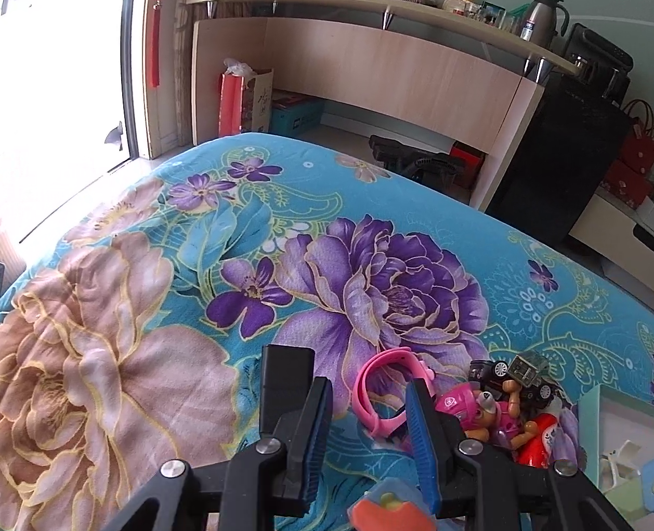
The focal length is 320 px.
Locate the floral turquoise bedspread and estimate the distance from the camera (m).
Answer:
[153,300], 0.219 m

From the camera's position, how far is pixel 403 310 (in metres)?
0.253

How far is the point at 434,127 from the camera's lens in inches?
49.60

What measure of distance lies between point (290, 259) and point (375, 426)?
157 millimetres

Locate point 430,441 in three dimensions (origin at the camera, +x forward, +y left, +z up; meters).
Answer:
(0.073, -0.027, -0.048)

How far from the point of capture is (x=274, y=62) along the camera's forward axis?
53.55 inches

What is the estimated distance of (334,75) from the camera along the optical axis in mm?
1297

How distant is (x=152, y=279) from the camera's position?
9.14 inches

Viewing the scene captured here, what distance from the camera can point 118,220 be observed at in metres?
0.276

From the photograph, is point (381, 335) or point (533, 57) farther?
point (533, 57)

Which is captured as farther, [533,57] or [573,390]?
[533,57]

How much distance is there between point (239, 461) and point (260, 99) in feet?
4.565

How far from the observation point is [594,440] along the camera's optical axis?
14.8 centimetres

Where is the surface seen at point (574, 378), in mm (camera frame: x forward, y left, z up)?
(219, -231, -101)

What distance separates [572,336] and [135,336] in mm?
393

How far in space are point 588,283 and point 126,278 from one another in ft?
1.671

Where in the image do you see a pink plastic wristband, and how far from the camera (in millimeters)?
(387,394), 199 millimeters

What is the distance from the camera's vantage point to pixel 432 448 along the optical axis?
0.071 meters

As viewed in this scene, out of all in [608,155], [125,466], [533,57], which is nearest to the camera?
[125,466]
